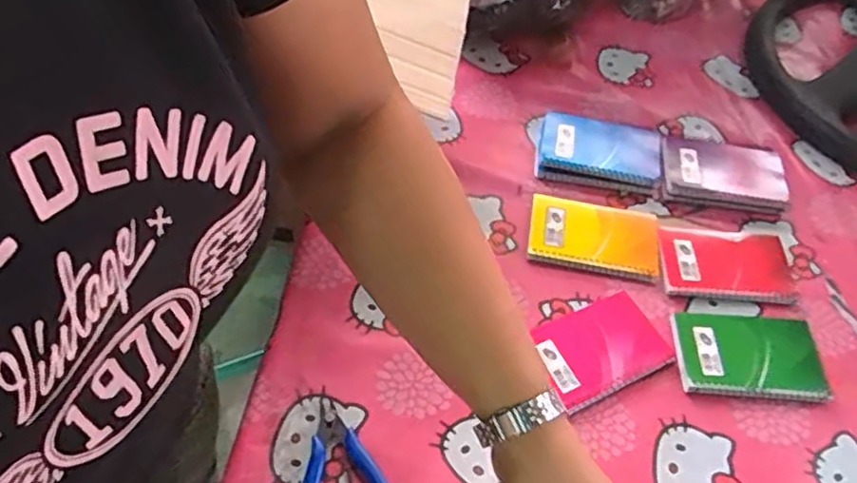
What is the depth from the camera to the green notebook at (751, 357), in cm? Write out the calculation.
Opposite edges: (675, 352), (822, 363)
True size across the view ≈ 13.7 cm
Size in pixels = √((822 − 675)² + (363 − 352)²) = 147 px
Focal length ≈ 680 px
Depth = focal length × true size / size in pixels = 680 × 13.7 / 147 = 63.4 cm
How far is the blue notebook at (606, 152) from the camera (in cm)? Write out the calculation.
Opposite edges: (537, 143), (661, 162)
True size across the view ≈ 14.2 cm
Size in pixels = √((661 − 537)² + (162 − 143)²) = 125 px
Depth = focal length × true size / size in pixels = 680 × 14.2 / 125 = 77.2 cm
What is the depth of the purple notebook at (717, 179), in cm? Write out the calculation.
Opposite edges: (662, 167), (788, 185)
True size across the view ≈ 14.2 cm
Size in pixels = √((788 − 662)² + (185 − 167)²) = 127 px
Depth = focal length × true size / size in pixels = 680 × 14.2 / 127 = 76.0 cm
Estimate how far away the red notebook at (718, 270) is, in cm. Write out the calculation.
Opposite edges: (660, 261), (790, 271)
True size across the view ≈ 13.3 cm
Size in pixels = √((790 − 660)² + (271 − 261)²) = 130 px
Depth = focal length × true size / size in pixels = 680 × 13.3 / 130 = 69.6 cm
